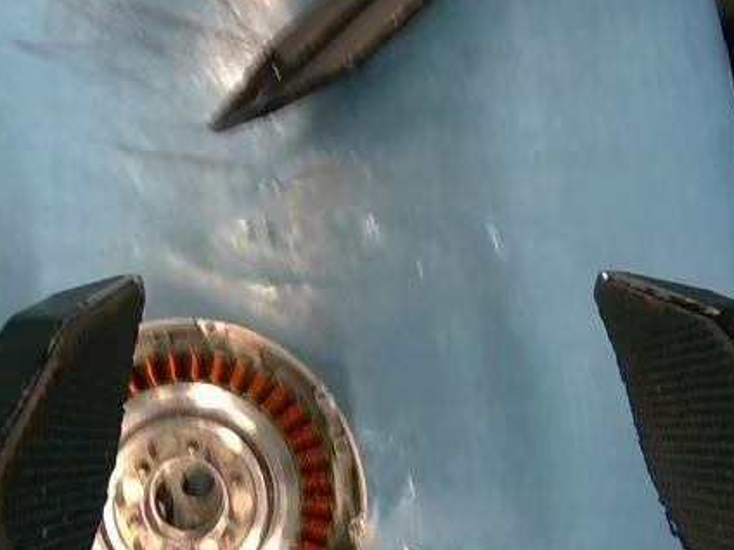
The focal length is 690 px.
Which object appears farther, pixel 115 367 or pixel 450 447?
pixel 450 447

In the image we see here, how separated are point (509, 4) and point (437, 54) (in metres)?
0.03

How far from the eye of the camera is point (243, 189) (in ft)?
0.69

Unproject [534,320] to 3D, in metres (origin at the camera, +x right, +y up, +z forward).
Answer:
(0.050, -0.014, 0.210)

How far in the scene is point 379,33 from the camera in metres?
0.18

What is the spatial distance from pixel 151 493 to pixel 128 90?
123 mm

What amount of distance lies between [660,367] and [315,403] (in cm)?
12.4

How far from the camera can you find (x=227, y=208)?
0.687ft

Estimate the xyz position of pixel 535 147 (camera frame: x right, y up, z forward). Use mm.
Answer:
(52, 40, 215)

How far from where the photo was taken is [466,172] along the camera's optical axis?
0.699 ft

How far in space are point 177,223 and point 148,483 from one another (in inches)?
3.02

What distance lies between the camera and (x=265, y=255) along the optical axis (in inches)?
8.22

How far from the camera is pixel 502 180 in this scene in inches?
8.39

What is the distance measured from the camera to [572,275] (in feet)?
0.69

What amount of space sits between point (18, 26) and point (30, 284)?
0.09m

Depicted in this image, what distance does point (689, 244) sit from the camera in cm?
21.7

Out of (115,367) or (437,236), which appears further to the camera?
(437,236)

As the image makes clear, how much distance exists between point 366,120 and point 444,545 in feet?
0.42

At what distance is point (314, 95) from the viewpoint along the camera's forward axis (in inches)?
8.41

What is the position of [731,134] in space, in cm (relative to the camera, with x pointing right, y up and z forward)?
(11.6, 4.5, 22.4)

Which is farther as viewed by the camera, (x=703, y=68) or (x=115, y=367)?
(x=703, y=68)
